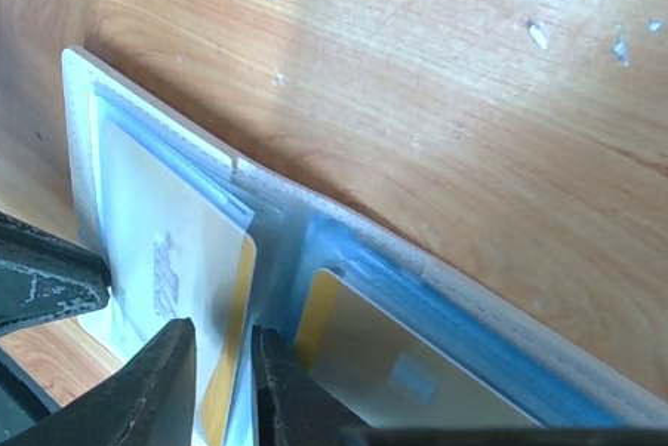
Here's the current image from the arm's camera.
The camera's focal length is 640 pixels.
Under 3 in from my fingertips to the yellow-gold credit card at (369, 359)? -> Yep.
